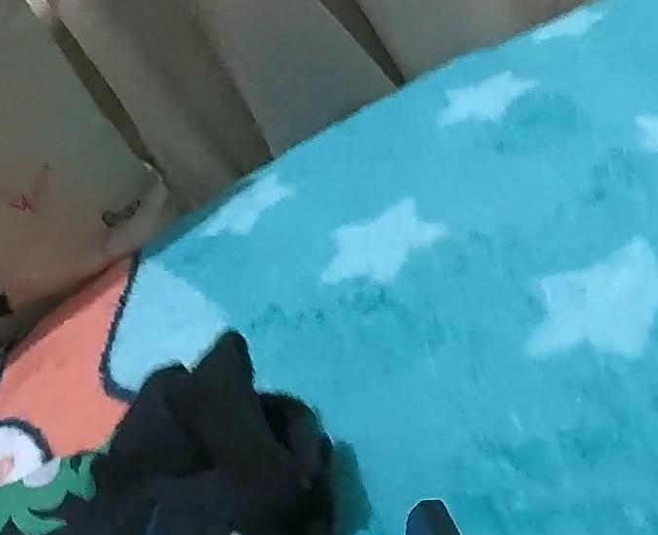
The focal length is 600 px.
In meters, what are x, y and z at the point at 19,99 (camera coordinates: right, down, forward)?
(-0.173, -0.102, 0.299)

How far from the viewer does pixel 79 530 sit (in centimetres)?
21.2

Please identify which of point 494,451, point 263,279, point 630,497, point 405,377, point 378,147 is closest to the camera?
point 630,497

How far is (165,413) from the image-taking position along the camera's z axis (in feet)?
0.600

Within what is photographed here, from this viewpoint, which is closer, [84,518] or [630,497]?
[630,497]

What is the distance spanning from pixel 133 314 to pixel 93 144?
0.113m

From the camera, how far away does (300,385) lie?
0.227 meters

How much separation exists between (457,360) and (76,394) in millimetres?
222

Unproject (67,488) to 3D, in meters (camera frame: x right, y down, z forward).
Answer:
(-0.118, 0.097, 0.236)

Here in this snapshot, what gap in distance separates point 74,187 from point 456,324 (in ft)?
0.859

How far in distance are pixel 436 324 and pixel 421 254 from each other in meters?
0.043

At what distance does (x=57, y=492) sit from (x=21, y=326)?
218mm

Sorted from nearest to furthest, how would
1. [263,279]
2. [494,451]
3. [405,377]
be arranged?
1. [494,451]
2. [405,377]
3. [263,279]

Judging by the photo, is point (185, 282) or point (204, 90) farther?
point (204, 90)

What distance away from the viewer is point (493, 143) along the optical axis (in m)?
0.279

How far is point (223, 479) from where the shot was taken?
0.512 feet

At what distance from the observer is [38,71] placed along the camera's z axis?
0.299 m

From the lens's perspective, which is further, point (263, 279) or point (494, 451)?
point (263, 279)

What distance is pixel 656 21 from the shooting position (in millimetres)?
298

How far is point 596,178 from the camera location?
22.7cm

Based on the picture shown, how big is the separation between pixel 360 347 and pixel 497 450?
0.254ft

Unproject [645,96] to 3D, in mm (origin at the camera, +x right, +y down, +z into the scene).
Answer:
(153, -87, 252)

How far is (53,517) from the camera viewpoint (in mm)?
226
